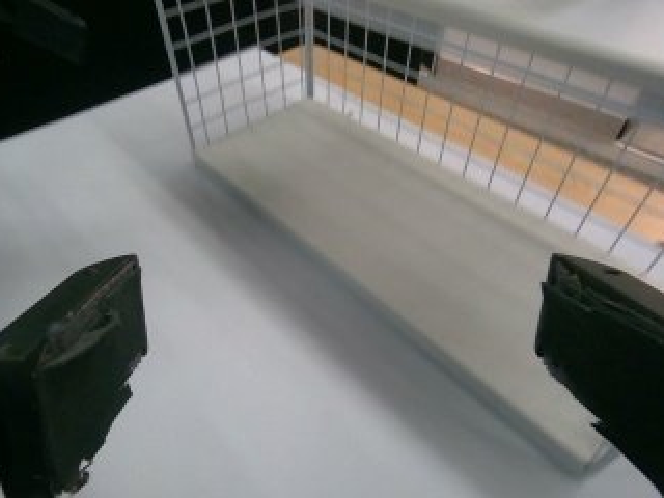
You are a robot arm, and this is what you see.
For the spot at pixel (84, 216) versus the spot at pixel (333, 94), the deeper object is the spot at pixel (333, 94).
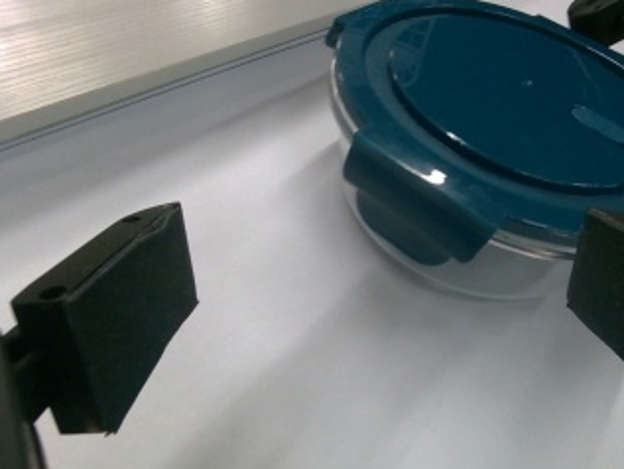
For the spot at pixel (164, 99) versus the spot at pixel (89, 375), the deeper object is the spot at pixel (164, 99).
